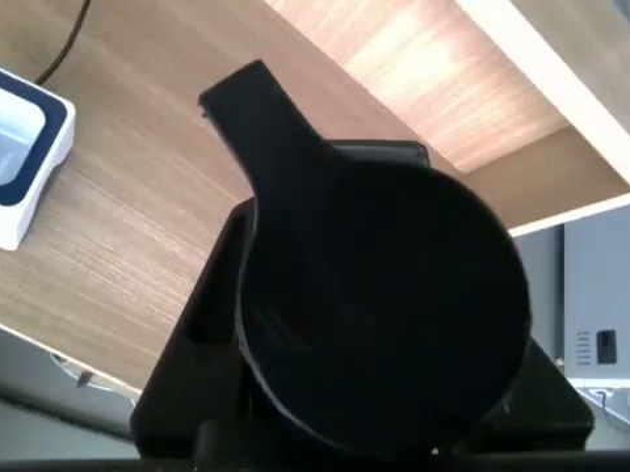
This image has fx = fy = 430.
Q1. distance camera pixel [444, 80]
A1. The camera is separated from pixel [444, 80] by 50.7 cm.

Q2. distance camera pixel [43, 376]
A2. The camera is separated from pixel [43, 376] by 89.8 cm.

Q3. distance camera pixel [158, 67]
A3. The camera is separated from pixel [158, 67] by 43.7 cm.

